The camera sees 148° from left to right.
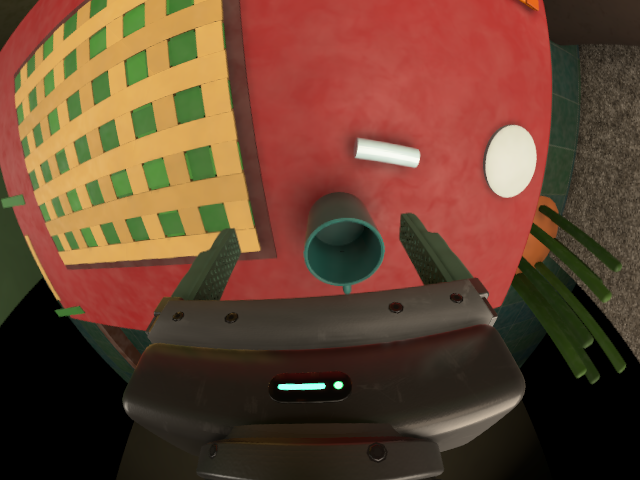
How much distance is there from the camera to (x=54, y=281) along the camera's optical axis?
0.423 metres

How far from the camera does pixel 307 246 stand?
10.34 inches

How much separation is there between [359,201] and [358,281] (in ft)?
0.334

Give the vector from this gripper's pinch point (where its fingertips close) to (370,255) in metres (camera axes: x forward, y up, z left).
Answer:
(0.138, -0.024, -0.064)

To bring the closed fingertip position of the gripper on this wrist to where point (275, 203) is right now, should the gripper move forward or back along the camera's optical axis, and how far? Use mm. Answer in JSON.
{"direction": "forward", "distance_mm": 170}

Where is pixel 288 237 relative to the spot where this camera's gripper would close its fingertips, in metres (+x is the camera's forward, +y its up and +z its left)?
(0.197, -0.001, 0.045)

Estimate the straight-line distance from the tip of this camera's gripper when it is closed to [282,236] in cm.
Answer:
20.4

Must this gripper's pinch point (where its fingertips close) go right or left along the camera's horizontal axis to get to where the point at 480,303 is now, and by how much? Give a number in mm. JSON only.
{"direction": "right", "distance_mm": 52}

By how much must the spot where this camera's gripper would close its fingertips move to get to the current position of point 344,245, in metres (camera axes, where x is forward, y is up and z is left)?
(0.196, -0.013, -0.037)

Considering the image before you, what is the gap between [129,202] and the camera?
12.13 inches

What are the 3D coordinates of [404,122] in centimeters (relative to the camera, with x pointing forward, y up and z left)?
(27.9, 15.0, -10.8)

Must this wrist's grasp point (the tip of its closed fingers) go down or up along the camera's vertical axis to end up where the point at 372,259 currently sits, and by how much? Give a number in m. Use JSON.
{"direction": "down", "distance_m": 0.028}

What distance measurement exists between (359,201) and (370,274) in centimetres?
9.5

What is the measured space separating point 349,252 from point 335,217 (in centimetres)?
10.2

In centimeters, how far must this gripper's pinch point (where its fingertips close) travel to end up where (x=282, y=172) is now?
17.7

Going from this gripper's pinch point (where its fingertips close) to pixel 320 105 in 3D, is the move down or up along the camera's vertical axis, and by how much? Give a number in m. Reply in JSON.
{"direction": "up", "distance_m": 0.158}

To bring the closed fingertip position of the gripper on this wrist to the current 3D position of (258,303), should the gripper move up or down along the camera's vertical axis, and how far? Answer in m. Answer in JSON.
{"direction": "down", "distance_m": 0.025}

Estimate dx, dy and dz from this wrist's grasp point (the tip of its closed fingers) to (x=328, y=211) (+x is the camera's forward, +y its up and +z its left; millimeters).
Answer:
(108, 27, -11)

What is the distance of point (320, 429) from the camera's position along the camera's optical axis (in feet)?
0.120

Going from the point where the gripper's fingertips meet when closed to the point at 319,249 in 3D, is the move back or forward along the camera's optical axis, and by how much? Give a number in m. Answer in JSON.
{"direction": "forward", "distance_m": 0.170}
